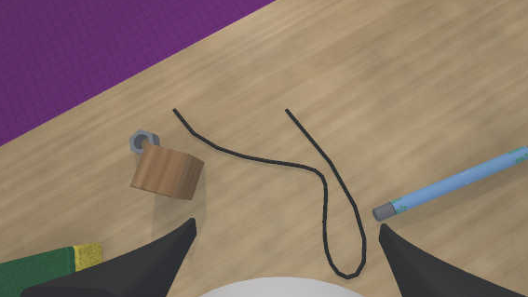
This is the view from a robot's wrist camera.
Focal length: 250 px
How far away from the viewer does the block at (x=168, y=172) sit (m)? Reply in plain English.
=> The camera is 0.173 m from the block at (x=168, y=172).
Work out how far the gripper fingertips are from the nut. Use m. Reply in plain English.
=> Something like 0.158 m.
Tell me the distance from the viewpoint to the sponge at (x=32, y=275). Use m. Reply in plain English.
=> About 0.164 m from the camera.
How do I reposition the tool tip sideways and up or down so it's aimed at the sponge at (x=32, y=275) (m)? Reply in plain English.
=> The move is 0.172 m left and 0.049 m down.
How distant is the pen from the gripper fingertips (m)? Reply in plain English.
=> roughly 0.138 m
